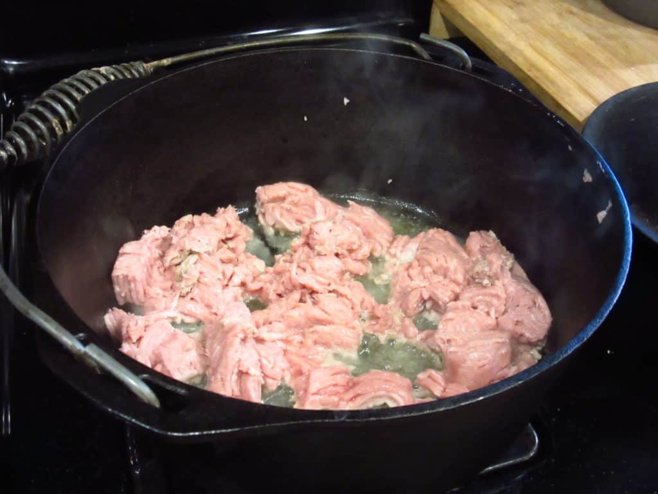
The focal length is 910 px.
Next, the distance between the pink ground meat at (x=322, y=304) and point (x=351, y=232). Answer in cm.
Approx. 5.1 cm.
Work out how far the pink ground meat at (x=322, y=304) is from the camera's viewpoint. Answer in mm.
Approx. 447 mm.
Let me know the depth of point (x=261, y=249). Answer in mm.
Approx. 496 mm.
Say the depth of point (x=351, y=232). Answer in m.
Approx. 0.479 m.
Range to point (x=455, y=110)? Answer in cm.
Approx. 48.0 cm.
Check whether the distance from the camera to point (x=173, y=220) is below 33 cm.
No.
